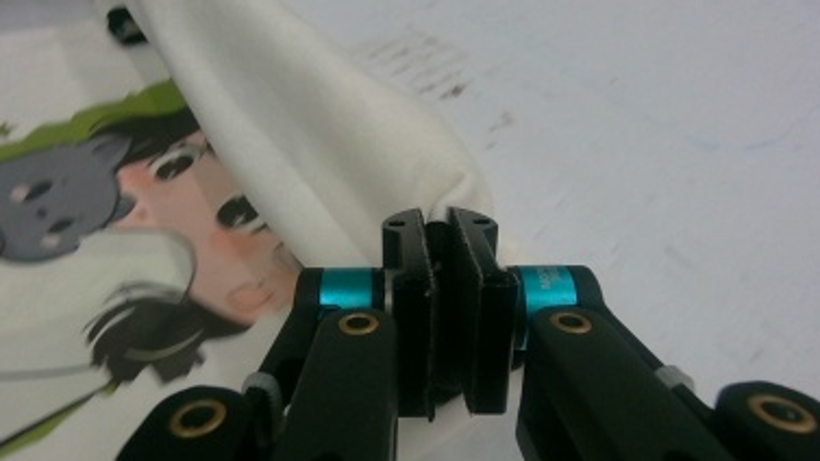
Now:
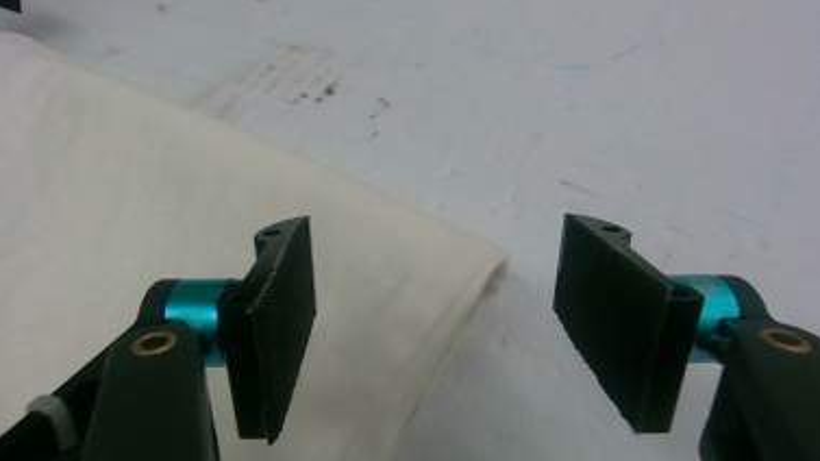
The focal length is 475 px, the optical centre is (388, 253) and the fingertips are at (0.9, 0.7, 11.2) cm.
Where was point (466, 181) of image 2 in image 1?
[571, 218]
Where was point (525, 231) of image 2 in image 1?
[618, 284]
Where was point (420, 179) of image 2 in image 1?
[526, 202]
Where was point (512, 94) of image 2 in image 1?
[635, 150]
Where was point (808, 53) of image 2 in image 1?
out of view
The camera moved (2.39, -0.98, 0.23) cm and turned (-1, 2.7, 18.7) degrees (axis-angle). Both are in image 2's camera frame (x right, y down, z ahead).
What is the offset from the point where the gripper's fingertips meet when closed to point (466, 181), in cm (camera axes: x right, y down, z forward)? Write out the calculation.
Match in image 1: (571, 218)
Lens distortion: small
Corrected for the turn = (571, 218) rotated by (1, -2.7, -18.7) degrees = (525, 158)
Parallax in x = 525 − 466 = 59 px
Pixels from centre = 525 − 388 = 137 px
Depth = (focal length × move right − pixels from centre × move ahead) ÷ parallax = (475 × 2.39 − 137 × 0.23) ÷ 59 = (1135.25 − 31.51) ÷ 59 = 1103.74 ÷ 59 = 18.7 cm
Right of the camera = (x − centre x) × depth ÷ focal length = (466 − 388) × 18.7 ÷ 475 = 3.1 cm
Down from the camera = (y − centre y) × depth ÷ focal length = (181 − 253) × 18.7 ÷ 475 = -2.8 cm
From the fingertips = (right, down, depth) − fingertips = (3.1, -2.8, 18.7) − (0.9, 0.7, 11.2) = (2.2, -3.5, 7.5) cm
Would closing now pinch that exact spot? no
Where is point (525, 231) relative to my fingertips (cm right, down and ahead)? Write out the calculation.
Match in image 1: (618, 284)
Lens distortion: small
Corrected for the turn = (618, 284) rotated by (1, -2.7, -18.7) degrees = (588, 205)
Parallax in x = 588 − 525 = 63 px
Pixels from centre = 588 − 388 = 200 px
Depth = (focal length × move right − pixels from centre × move ahead) ÷ parallax = (475 × 2.39 − 200 × 0.23) ÷ 63 = (1135.25 − 46) ÷ 63 = 1089.25 ÷ 63 = 17.3 cm
Right of the camera = (x − centre x) × depth ÷ focal length = (525 − 388) × 17.3 ÷ 475 = 5.0 cm
Down from the camera = (y − centre y) × depth ÷ focal length = (231 − 253) × 17.3 ÷ 475 = -0.8 cm
From the fingertips = (right, down, depth) − fingertips = (5.0, -0.8, 17.3) − (0.9, 0.7, 11.2) = (4.1, -1.5, 6.1) cm
Would closing now pinch that exact spot? no
